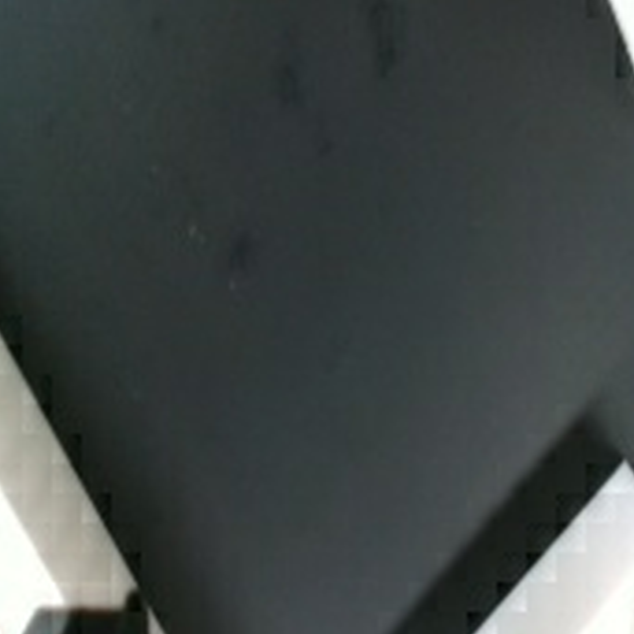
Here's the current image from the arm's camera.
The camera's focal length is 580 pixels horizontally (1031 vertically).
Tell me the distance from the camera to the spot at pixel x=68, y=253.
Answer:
Depth: 19.2 centimeters.
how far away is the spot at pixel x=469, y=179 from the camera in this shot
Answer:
Its depth is about 18.6 centimeters.
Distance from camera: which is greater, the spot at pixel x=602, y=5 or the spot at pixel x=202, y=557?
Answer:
Farther: the spot at pixel x=202, y=557
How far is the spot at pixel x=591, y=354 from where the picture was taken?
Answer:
Somewhere near 19.5 centimeters.
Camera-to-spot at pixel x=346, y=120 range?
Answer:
18.4 centimeters.
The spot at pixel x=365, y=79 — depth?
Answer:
The depth is 18.2 centimeters.
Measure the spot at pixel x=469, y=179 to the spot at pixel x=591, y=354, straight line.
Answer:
approx 5.6 centimeters
